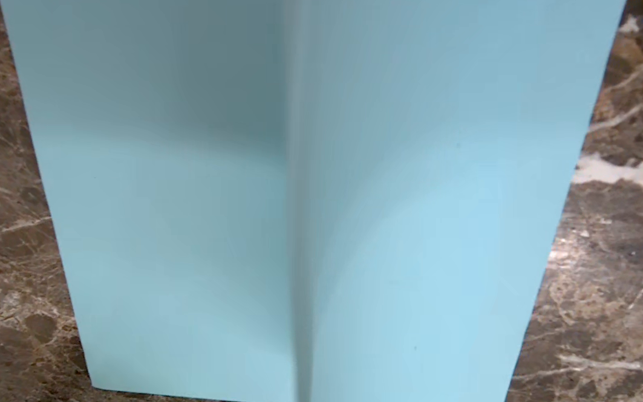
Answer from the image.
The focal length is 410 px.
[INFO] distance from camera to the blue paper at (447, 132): 0.151 m
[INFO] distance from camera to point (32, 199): 0.170 m
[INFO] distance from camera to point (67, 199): 0.169 m
